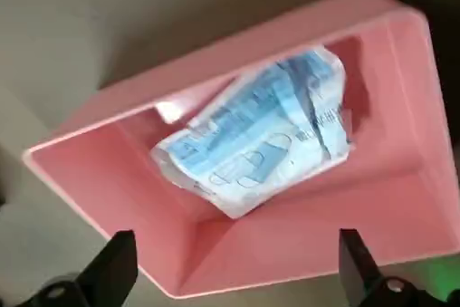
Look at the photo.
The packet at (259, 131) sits 35.0 cm from the camera.
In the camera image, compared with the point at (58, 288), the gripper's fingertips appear higher.
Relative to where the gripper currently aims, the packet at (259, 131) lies 0.7 cm right and 1.1 cm up.
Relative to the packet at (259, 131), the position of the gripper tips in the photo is lower.
